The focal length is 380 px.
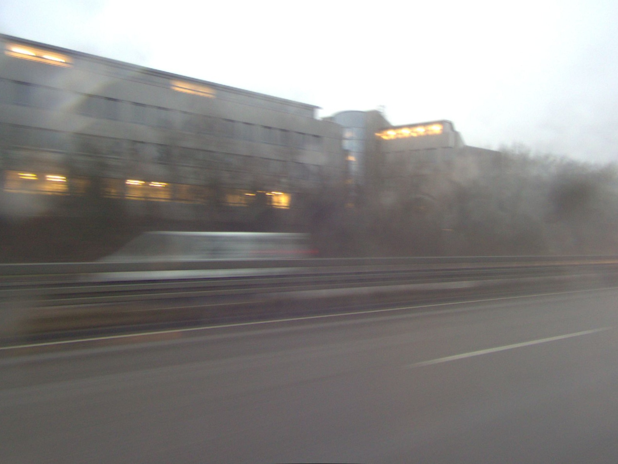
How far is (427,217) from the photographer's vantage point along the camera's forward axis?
1487 inches

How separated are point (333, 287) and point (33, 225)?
20.4 meters

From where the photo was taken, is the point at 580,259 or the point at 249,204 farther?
the point at 249,204

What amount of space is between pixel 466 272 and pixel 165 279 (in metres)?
8.84

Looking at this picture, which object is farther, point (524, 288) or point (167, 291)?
point (524, 288)

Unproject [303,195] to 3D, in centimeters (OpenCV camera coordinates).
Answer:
(-47, -295, 3220)

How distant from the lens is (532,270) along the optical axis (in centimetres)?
1315

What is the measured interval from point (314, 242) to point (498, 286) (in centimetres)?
624

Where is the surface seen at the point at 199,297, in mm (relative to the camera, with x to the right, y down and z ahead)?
(-2319, 1334, 8157)

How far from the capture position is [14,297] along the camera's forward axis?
6.68 meters

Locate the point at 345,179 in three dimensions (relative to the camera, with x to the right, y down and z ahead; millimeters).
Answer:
(3452, -4655, 35413)

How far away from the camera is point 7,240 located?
2299cm

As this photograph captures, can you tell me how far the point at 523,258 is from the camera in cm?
1362

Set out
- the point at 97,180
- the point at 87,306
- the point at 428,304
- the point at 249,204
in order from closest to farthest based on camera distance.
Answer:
the point at 87,306 < the point at 428,304 < the point at 97,180 < the point at 249,204

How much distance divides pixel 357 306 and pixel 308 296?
132 centimetres

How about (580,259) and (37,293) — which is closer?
(37,293)

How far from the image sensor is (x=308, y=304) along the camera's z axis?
8.77 meters

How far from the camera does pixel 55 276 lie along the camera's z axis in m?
7.10

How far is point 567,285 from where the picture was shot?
13455 mm

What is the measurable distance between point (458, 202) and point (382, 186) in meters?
13.0

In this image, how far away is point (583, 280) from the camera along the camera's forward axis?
14378 millimetres

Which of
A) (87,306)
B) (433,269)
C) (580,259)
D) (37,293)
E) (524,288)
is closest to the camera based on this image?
(37,293)

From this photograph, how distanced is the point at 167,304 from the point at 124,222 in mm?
18325
